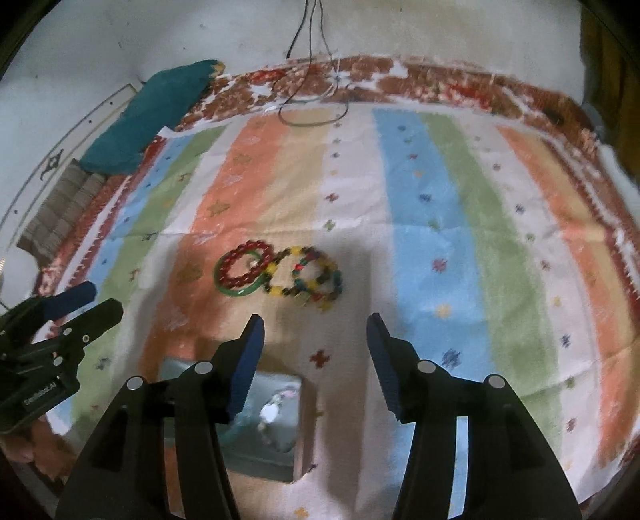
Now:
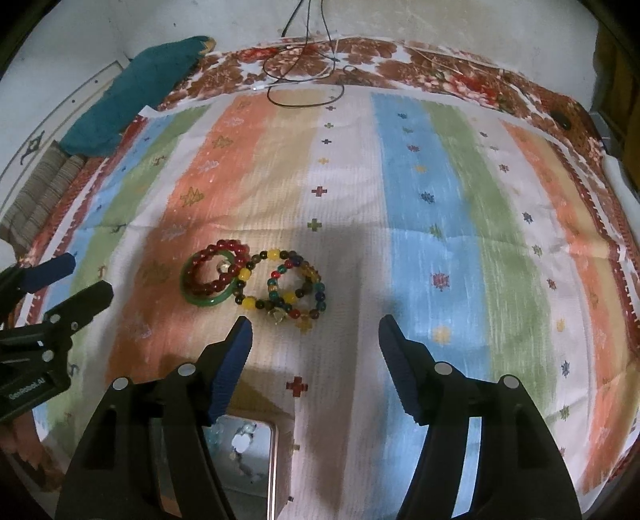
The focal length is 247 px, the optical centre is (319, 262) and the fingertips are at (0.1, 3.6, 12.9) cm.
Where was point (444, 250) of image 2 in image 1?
[442, 240]
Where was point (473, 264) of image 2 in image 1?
[468, 251]
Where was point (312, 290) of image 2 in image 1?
[330, 277]
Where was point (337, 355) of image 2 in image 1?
[354, 329]
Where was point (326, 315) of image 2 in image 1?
[343, 296]
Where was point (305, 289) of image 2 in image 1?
[324, 277]
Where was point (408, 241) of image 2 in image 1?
[409, 234]
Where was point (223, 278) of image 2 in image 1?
[252, 272]
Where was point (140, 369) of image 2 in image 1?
[175, 355]
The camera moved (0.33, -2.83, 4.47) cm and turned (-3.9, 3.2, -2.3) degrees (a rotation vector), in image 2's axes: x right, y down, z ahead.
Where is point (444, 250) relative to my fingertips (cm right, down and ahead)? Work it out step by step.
Same point in image 1: (442, 240)
Lens distortion: small
Corrected for the turn = (442, 240) rotated by (3.9, -3.2, 2.3) degrees = (427, 228)
Parallax in y = 228 - 250 = -22 px
Pixels from centre = 228 - 262 = -34 px
Depth = (focal length * move down - pixels from centre * move ahead) / parallax = (247 * (-2.83) - (-34) * 4.47) / (-22) = (-699.01 - (-151.98)) / (-22) = -547.03 / (-22) = 24.9 cm
Right of the camera ~ 13.9 cm
Down from the camera ~ -1.3 cm
Offset = (right, down, depth) - fingertips = (13.9, -1.3, 24.9) - (0.1, 3.6, 12.9) = (13.8, -4.9, 12.0) cm
Between the fingers? no
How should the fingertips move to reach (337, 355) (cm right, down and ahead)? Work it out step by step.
Same point in image 1: (354, 329)
Lens distortion: small
Corrected for the turn = (354, 329) rotated by (3.9, -3.2, 2.3) degrees = (337, 312)
Parallax in y = 312 - 355 = -43 px
Pixels from centre = 312 - 262 = 50 px
Depth = (focal length * move down - pixels from centre * move ahead) / parallax = (247 * (-2.83) - 50 * 4.47) / (-43) = (-699.01 - 223.5) / (-43) = -922.51 / (-43) = 21.5 cm
Right of the camera ~ 1.7 cm
Down from the camera ~ 8.6 cm
Offset = (right, down, depth) - fingertips = (1.7, 8.6, 21.5) - (0.1, 3.6, 12.9) = (1.6, 5.0, 8.6) cm
Between the fingers? no
